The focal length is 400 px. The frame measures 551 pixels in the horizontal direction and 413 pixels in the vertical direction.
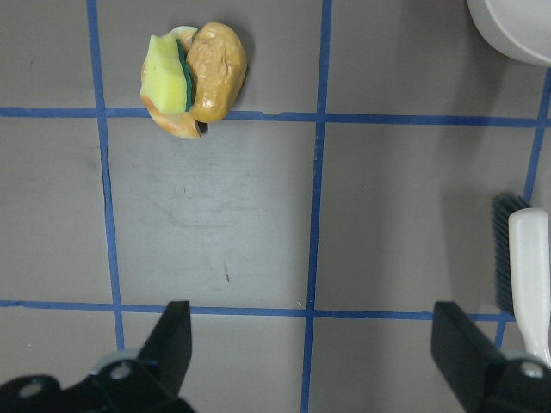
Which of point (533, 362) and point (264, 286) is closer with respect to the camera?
point (533, 362)

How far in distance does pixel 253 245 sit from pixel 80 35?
0.290 m

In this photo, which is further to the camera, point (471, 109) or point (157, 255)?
point (157, 255)

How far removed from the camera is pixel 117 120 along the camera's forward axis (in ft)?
1.422

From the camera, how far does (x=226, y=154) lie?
441 mm

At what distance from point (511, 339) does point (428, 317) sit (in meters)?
0.108

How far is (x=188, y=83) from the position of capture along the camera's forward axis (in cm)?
35.6

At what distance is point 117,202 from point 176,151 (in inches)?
3.56

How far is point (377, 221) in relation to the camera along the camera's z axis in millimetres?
455

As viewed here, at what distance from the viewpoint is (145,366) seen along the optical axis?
0.320 ft

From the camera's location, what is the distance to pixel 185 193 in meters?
0.450

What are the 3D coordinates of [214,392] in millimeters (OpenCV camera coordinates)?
(-81, 235, 499)

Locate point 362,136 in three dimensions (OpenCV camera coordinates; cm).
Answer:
(9.1, -7.6, 43.6)

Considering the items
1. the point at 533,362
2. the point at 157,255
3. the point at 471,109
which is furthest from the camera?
the point at 157,255

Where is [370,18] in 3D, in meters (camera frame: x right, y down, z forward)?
(0.094, -0.192, 0.409)

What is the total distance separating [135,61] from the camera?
0.420 m

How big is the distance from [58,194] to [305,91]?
0.299 m

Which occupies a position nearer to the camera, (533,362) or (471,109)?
(533,362)

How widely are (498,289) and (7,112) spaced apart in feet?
1.939

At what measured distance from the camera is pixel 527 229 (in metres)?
0.400

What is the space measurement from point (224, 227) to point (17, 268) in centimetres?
25.1

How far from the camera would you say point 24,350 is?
0.490m

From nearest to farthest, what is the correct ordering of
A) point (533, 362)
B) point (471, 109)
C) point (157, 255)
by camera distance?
1. point (533, 362)
2. point (471, 109)
3. point (157, 255)
